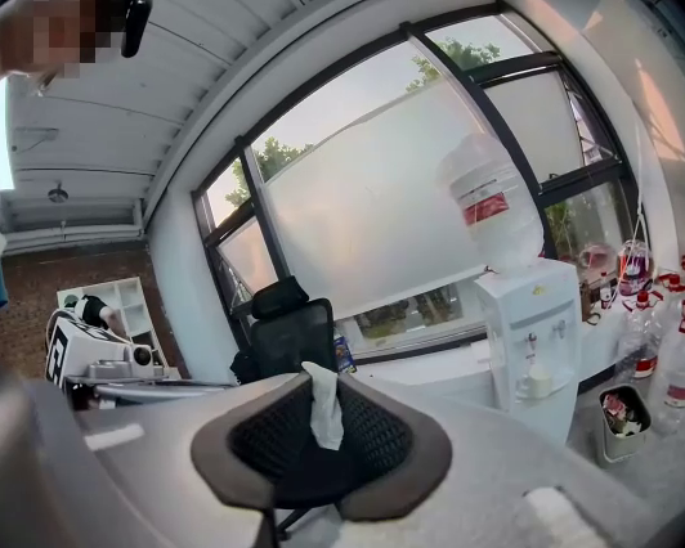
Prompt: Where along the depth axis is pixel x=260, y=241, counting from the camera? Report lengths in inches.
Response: 65.2 inches.

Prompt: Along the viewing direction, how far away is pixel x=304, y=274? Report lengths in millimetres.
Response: 1464 millimetres.

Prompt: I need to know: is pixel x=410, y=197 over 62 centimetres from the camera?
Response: Yep.

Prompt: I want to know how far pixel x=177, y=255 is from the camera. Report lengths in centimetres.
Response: 161.4 centimetres.

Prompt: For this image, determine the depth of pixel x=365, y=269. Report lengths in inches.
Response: 50.8 inches.

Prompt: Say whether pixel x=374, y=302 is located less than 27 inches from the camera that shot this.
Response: Nope.

